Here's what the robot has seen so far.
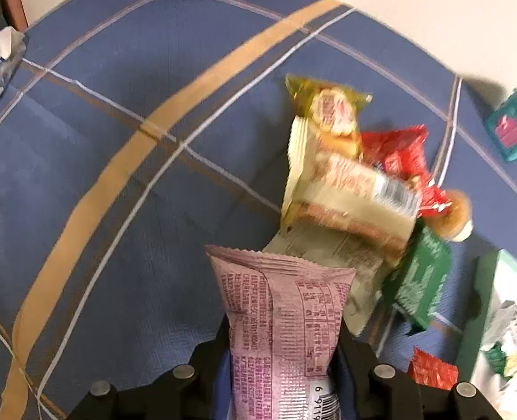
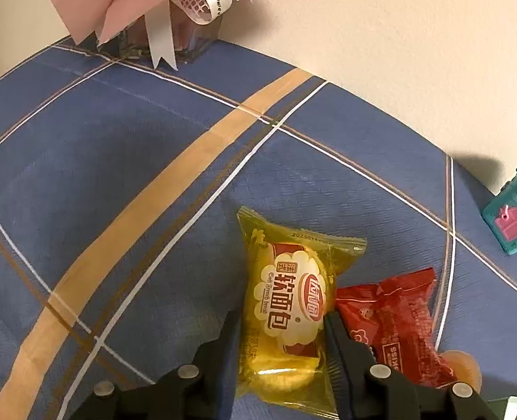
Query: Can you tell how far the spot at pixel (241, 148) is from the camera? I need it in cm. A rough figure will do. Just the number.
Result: 23
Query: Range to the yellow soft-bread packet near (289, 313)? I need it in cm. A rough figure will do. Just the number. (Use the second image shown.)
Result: 11
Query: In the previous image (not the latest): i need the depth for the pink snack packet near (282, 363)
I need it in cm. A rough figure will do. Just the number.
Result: 8
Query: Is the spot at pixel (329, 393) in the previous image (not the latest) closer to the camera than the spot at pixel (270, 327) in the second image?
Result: Yes.
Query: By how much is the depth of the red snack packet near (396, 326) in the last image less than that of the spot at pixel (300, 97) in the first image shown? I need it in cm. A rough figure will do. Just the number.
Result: 8
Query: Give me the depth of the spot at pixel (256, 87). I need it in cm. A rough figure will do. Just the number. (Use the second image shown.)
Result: 29
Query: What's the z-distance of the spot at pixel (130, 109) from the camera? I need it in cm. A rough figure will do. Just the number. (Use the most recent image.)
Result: 24
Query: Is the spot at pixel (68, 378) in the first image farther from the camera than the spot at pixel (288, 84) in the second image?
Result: No.
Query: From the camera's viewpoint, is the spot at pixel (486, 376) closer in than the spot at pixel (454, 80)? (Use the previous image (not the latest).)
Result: Yes.
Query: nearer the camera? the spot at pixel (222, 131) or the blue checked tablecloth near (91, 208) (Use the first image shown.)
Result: blue checked tablecloth near (91, 208)
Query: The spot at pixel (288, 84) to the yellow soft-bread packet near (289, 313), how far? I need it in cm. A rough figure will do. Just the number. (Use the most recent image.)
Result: 28
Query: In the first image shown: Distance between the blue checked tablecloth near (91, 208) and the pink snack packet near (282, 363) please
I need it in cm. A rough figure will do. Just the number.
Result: 17
